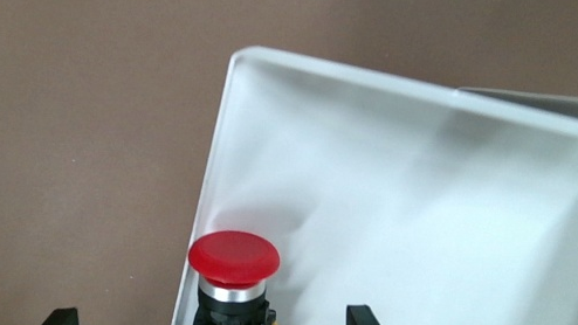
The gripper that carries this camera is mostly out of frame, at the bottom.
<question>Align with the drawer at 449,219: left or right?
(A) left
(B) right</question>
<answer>B</answer>
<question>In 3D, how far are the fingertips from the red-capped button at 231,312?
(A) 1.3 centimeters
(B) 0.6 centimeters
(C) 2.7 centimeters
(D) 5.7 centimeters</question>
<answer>C</answer>
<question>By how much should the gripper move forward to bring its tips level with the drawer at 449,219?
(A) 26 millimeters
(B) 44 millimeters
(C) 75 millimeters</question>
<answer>B</answer>
